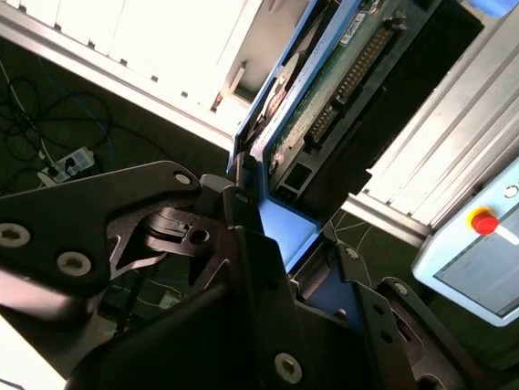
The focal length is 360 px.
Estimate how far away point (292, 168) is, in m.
0.129
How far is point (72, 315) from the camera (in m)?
0.066
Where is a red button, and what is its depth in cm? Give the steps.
Location: (484, 223)
Edges: (478, 233), (490, 214)
Apparent size = sqrt((490 - 478)^2 + (233 - 214)^2) = 22 px
Physical size: about 2.9 cm
Distance = focal length * physical size / apparent size = 360 * 2.9 / 22 = 47.5 cm
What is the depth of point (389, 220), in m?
0.534
